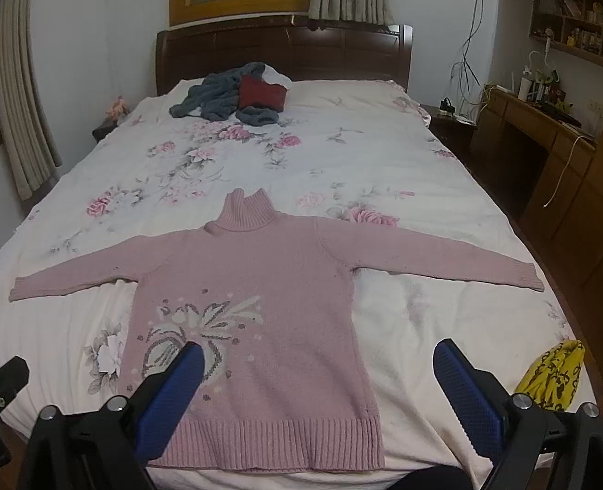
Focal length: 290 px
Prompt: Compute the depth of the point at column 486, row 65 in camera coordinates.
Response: 61.7 in

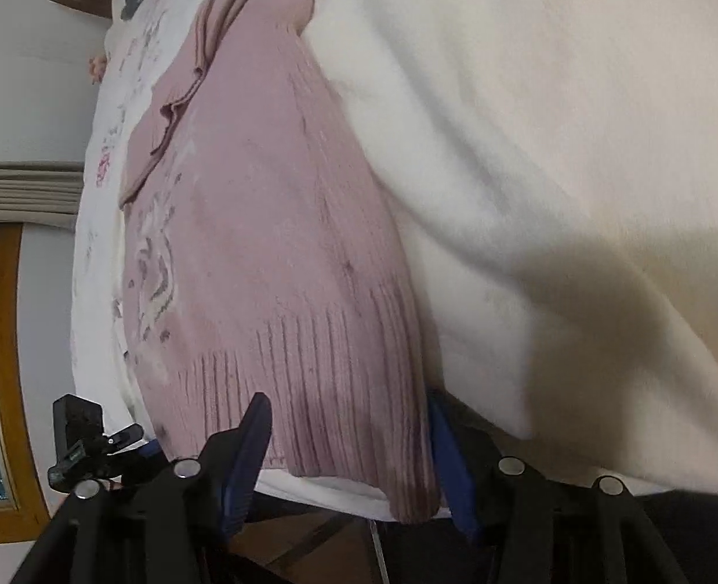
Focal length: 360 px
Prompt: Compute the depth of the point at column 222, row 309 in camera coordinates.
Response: 8.0 in

